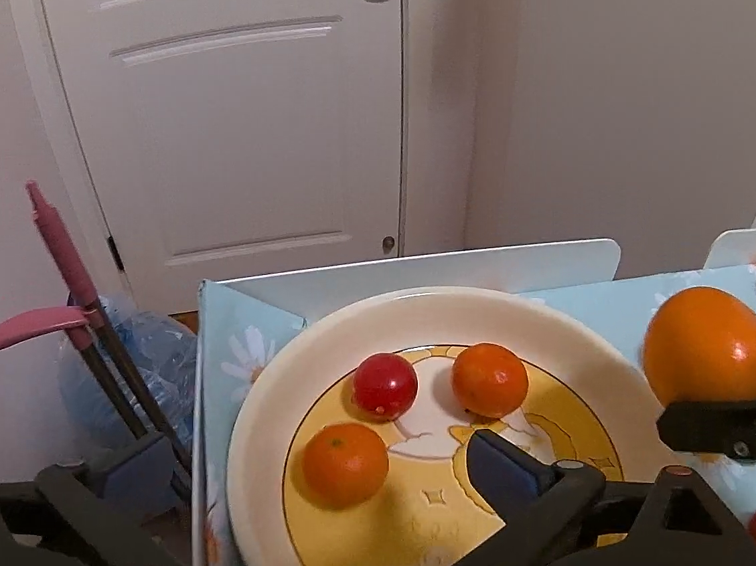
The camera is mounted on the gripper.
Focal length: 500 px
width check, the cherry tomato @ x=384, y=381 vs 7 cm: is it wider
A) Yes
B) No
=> B) No
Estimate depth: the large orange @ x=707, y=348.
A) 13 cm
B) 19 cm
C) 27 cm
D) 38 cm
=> A) 13 cm
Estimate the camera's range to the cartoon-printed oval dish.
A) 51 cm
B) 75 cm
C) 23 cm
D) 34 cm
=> C) 23 cm
